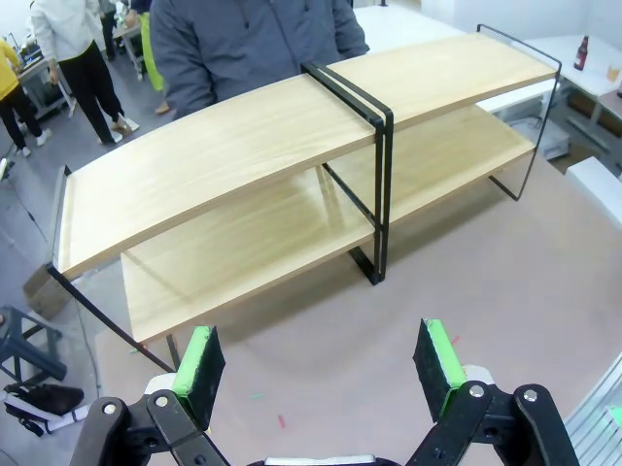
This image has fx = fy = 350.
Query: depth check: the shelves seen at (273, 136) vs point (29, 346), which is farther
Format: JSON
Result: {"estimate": "point (29, 346)"}
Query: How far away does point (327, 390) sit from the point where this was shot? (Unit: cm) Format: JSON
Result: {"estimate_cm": 54.0}
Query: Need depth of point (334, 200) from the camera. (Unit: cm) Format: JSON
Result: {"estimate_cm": 58.1}
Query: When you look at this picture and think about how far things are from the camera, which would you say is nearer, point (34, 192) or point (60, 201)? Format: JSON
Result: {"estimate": "point (60, 201)"}
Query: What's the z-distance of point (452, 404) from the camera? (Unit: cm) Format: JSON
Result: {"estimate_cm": 9.1}
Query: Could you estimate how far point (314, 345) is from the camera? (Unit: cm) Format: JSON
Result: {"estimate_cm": 59.1}
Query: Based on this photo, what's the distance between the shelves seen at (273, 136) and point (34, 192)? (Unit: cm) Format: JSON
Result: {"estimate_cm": 293.5}
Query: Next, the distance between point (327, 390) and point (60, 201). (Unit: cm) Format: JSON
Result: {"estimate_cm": 49.9}
